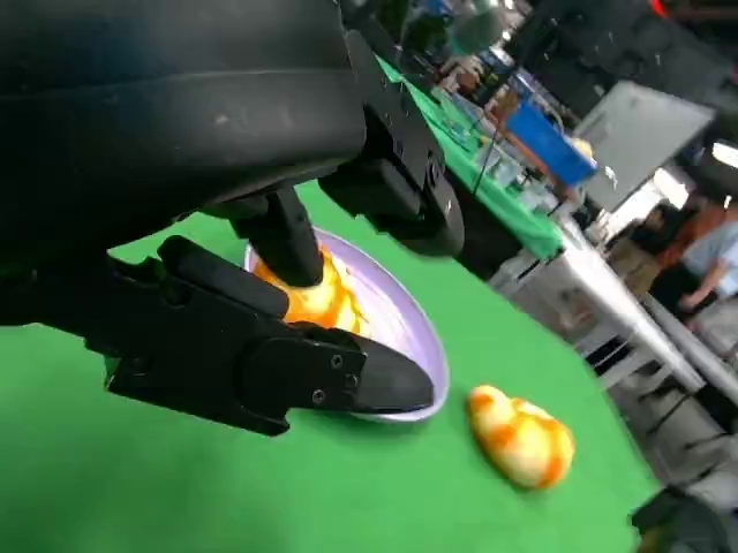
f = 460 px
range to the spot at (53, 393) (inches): 7.7
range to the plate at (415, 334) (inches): 16.6
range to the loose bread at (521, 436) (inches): 14.7
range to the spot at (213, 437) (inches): 9.1
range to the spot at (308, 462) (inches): 10.2
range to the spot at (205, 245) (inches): 13.3
